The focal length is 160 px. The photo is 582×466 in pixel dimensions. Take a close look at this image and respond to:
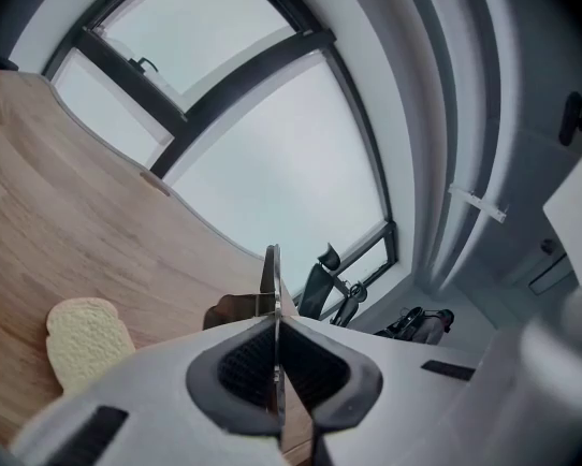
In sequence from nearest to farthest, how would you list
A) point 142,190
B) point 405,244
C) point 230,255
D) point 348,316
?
1. point 142,190
2. point 230,255
3. point 348,316
4. point 405,244

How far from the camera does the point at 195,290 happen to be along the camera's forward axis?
0.302 metres

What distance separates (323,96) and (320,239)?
1.080 m

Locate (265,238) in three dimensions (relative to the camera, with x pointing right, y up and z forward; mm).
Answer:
(-189, -44, 1198)

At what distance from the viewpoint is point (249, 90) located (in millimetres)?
575

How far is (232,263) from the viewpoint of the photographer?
515 millimetres

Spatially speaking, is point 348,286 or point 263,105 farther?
point 348,286

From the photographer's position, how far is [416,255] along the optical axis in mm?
1765

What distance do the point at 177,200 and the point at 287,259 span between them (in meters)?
1.062

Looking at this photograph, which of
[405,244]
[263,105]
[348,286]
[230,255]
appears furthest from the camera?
[348,286]

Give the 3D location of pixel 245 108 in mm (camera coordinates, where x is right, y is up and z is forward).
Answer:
(-221, 636, 691)

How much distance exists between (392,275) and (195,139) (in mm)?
2670

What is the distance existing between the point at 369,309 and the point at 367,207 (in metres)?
1.610

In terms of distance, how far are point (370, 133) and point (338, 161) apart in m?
0.305

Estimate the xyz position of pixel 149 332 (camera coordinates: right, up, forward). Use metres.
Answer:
(-0.202, -0.145, 0.162)

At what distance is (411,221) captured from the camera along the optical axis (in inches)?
50.96

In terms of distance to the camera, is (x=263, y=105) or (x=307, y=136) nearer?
(x=263, y=105)

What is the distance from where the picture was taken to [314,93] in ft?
2.504

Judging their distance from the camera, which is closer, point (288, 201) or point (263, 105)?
point (263, 105)

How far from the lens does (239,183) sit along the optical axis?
0.901 metres

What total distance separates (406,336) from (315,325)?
1971mm

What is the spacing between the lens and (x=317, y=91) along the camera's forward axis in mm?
761

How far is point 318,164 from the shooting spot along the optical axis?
102.8cm
